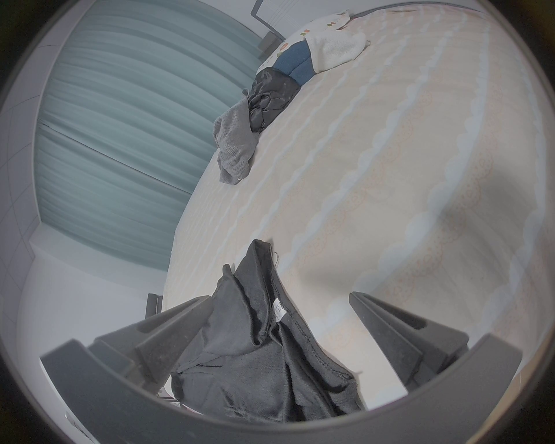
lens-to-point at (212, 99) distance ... 42.7 inches
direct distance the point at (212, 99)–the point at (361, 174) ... 63.1 inches
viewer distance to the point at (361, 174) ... 5.1 inches
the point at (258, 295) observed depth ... 6.2 inches
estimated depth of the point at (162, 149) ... 46.4 inches
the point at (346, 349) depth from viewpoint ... 3.4 inches
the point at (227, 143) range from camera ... 12.6 inches
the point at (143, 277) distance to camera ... 69.7 inches
